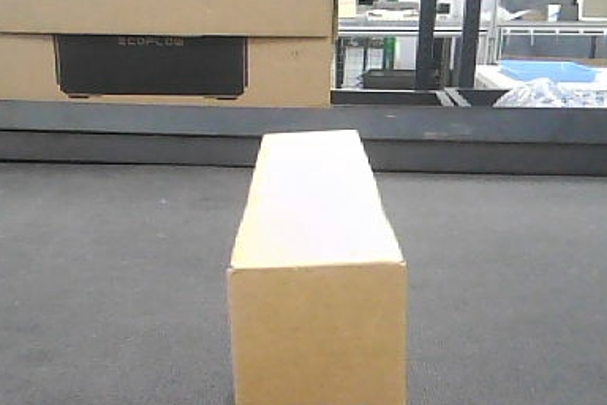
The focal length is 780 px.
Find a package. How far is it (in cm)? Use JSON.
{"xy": [318, 309], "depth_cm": 23.4}
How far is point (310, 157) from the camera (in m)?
0.391
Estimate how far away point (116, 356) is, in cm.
51.0
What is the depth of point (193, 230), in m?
0.762
